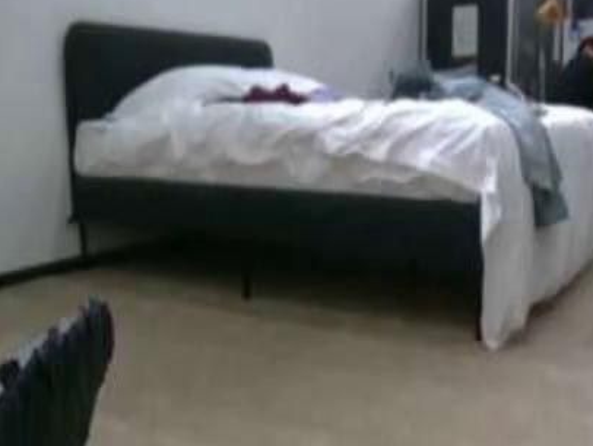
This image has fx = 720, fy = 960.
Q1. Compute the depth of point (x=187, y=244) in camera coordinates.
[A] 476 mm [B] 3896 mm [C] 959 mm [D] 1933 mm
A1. [B]

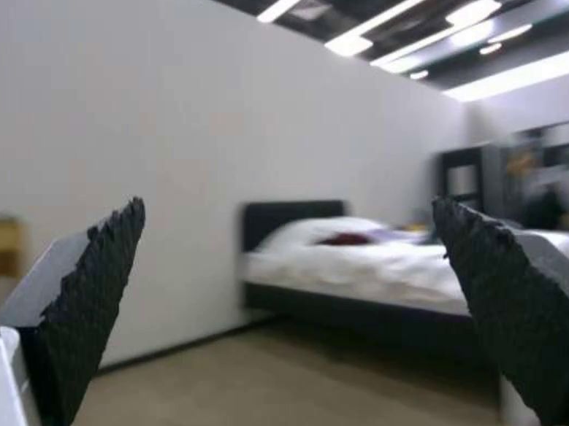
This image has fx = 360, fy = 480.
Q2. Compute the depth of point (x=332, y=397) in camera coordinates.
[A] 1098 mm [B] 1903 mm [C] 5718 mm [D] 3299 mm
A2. [B]

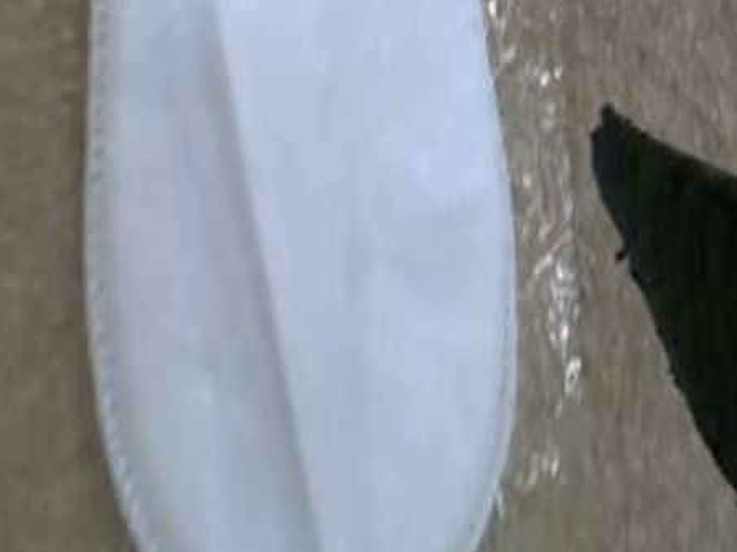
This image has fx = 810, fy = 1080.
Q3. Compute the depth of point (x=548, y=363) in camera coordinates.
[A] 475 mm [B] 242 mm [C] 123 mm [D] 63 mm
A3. [B]

